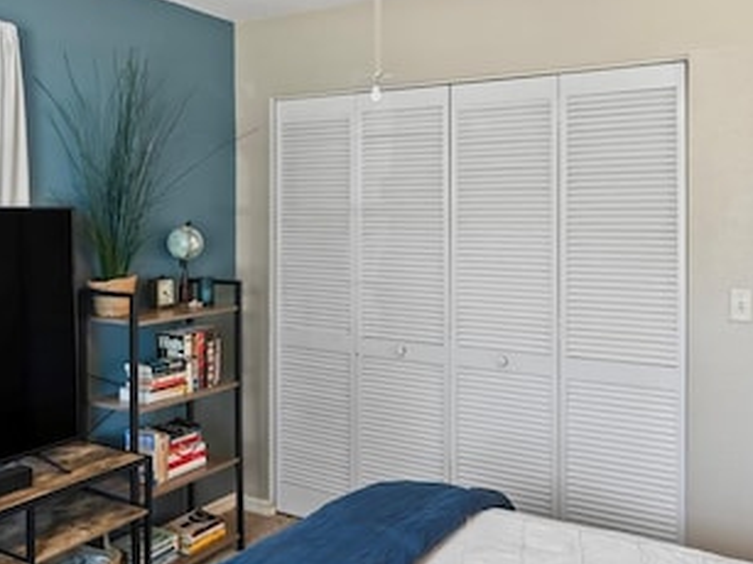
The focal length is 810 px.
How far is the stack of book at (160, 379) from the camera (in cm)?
327.1
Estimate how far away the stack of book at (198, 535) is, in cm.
346.2
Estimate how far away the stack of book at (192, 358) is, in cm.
346.4
